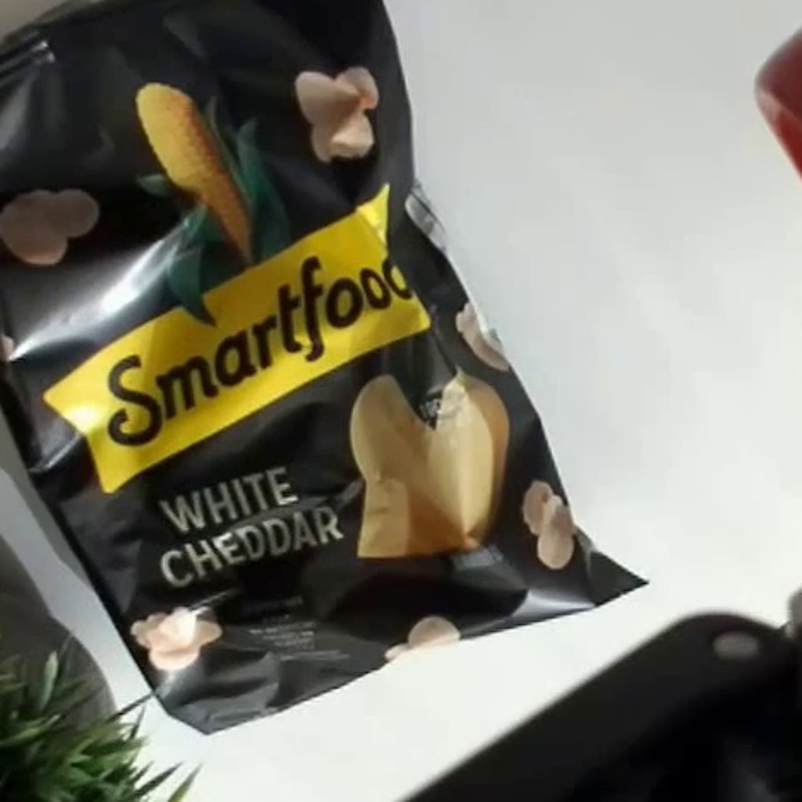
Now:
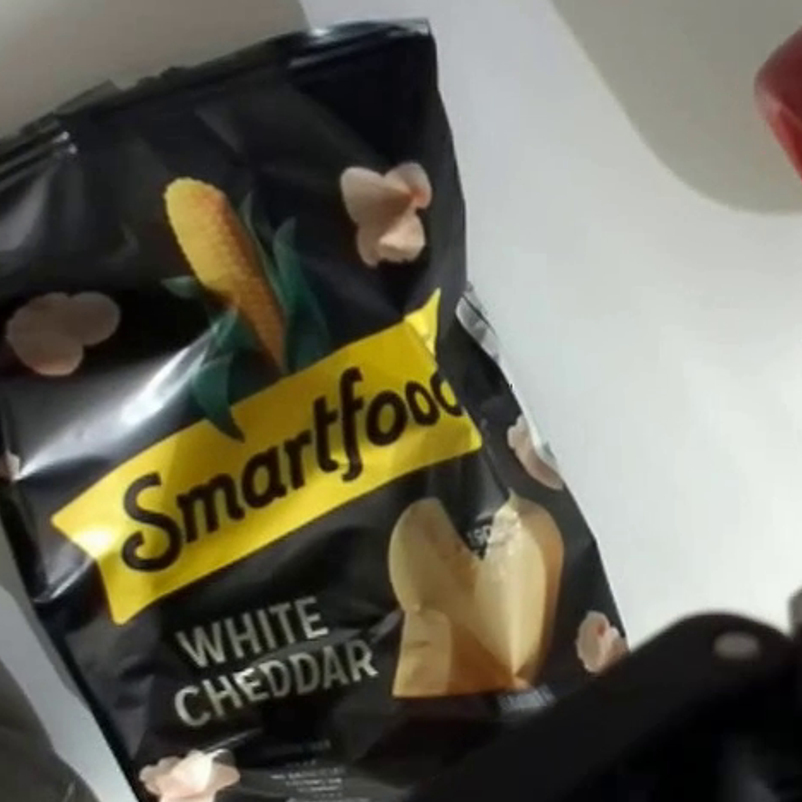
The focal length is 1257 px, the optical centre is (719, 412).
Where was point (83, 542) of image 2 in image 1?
[72, 418]
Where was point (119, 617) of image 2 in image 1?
[107, 487]
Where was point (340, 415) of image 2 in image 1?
[302, 301]
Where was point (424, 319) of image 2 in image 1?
[374, 211]
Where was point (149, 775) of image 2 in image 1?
[140, 629]
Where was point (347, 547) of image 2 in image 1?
[311, 422]
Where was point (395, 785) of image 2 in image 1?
[361, 637]
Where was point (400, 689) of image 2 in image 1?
[363, 551]
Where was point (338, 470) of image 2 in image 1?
[301, 351]
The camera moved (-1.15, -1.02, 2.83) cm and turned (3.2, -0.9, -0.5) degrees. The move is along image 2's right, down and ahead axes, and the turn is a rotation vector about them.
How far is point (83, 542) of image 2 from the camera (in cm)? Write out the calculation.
In image 1: (72, 418)
Lens distortion: small
Without the rotation = (72, 418) rotated by (-3.2, 0.9, 0.5) degrees = (95, 482)
Disparity in y = 482 - 542 = -60 px
Pixels from centre = 482 - 412 = 70 px
Depth = (focal length · move down - pixels from centre · move ahead) / disparity = (1257 · (-1.02) - 70 · 2.83) / (-60) = (-1282.14 - 198.1) / (-60) = -1480.24 / (-60) = 24.7 cm
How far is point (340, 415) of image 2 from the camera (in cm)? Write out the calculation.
In image 1: (302, 301)
Lens distortion: small
Without the rotation = (302, 301) rotated by (-3.2, 0.9, 0.5) degrees = (326, 368)
Disparity in y = 368 - 415 = -47 px
Pixels from centre = 368 - 412 = -44 px
Depth = (focal length · move down - pixels from centre · move ahead) / disparity = (1257 · (-1.02) - (-44) · 2.83) / (-47) = (-1282.14 - (-124.52)) / (-47) = -1157.62 / (-47) = 24.6 cm
